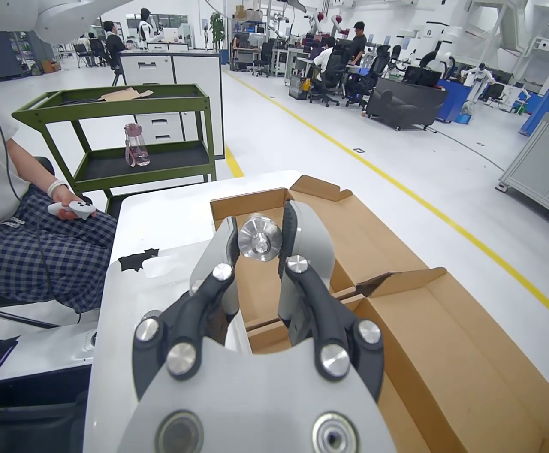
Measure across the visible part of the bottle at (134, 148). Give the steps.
Real size ≈ 21.7 cm
Edges: (128, 123), (139, 165)
Apparent size = √((139 - 128)² + (165 - 123)²) = 43 px
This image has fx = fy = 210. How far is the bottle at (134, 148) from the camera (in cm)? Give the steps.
Distance = focal length · real size / apparent size = 210 · 21.7 / 43 = 106.0 cm
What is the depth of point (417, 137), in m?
3.047
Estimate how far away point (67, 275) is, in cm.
53.2
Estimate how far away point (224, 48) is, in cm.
521.0
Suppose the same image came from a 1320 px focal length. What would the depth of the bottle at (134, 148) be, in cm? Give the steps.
Distance = focal length · real size / apparent size = 1320 · 21.7 / 43 = 666.1 cm
